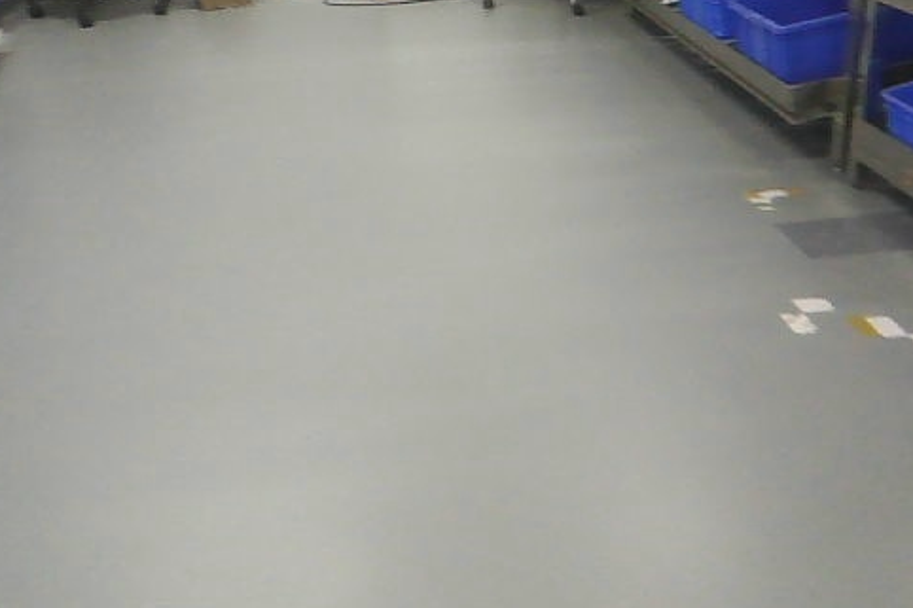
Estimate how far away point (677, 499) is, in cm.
138.8
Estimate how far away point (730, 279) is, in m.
1.93
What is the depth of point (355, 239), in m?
2.19
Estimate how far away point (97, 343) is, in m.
1.82
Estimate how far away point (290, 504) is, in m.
1.38
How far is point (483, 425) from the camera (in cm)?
155.1
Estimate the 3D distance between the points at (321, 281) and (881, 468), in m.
1.16
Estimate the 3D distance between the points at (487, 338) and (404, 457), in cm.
38.7
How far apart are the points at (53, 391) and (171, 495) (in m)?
0.42
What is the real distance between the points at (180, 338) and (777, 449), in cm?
113.5
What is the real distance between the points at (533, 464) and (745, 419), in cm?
36.8
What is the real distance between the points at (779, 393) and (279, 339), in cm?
93.1
